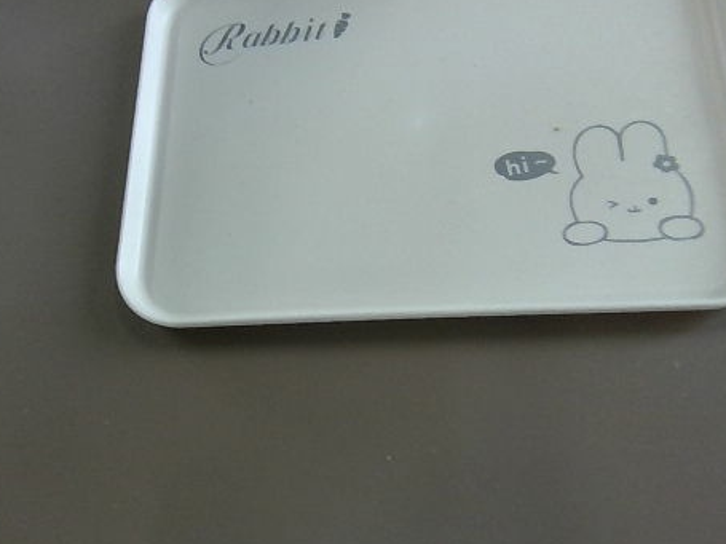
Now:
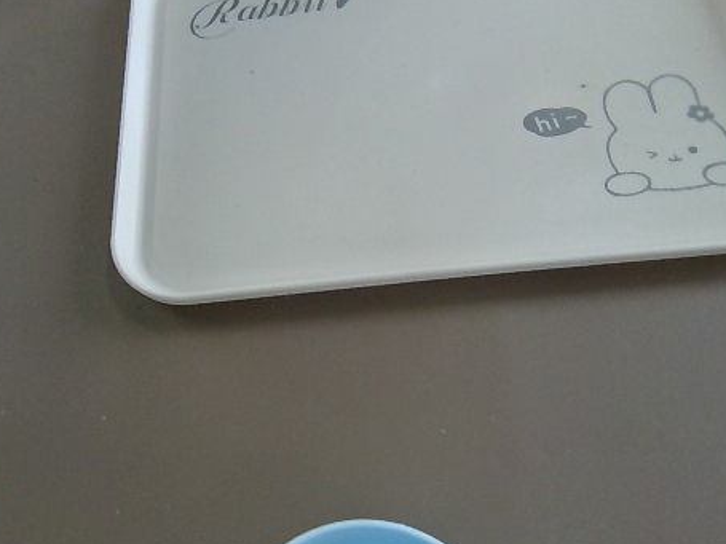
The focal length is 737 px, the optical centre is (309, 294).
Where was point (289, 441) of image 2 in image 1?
[257, 456]
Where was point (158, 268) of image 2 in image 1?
[157, 292]
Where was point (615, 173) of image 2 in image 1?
[574, 221]
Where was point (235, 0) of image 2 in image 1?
[241, 26]
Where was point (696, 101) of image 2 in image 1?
[664, 150]
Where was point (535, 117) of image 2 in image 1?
[506, 160]
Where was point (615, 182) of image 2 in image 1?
[573, 231]
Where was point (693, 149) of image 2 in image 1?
[653, 200]
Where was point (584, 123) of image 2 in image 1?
[552, 168]
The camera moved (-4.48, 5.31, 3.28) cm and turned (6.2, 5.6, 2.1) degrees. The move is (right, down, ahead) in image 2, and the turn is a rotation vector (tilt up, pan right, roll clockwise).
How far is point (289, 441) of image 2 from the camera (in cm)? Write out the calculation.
Same point in image 1: (257, 456)
Lens distortion: small
Corrected for the turn = (257, 456) rotated by (-6.2, -5.6, -2.1) degrees = (189, 548)
Shift in y = 548 − 441 = 107 px
Pixels from centre = 548 − 294 = 254 px
Depth = (focal length × move down − pixels from centre × move ahead) ÷ shift = (737 × 5.31 − 254 × 3.28) ÷ 107 = (3913.47 − 833.12) ÷ 107 = 3080.35 ÷ 107 = 28.8 cm
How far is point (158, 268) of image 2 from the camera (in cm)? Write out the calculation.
Same point in image 1: (157, 292)
Lens distortion: small
Corrected for the turn = (157, 292) rotated by (-6.2, -5.6, -2.1) degrees = (80, 380)
Shift in y = 380 − 268 = 112 px
Pixels from centre = 380 − 294 = 86 px
Depth = (focal length × move down − pixels from centre × move ahead) ÷ shift = (737 × 5.31 − 86 × 3.28) ÷ 112 = (3913.47 − 282.08) ÷ 112 = 3631.39 ÷ 112 = 32.4 cm
